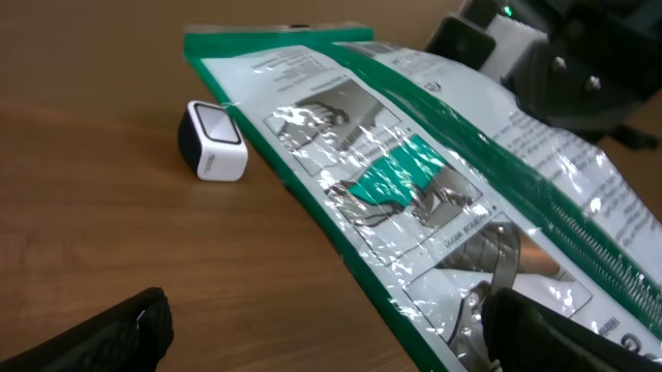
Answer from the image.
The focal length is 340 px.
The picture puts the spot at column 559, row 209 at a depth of 127mm.
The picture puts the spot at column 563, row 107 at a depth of 173mm.
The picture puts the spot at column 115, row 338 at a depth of 73mm.
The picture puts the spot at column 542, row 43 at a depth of 197mm.
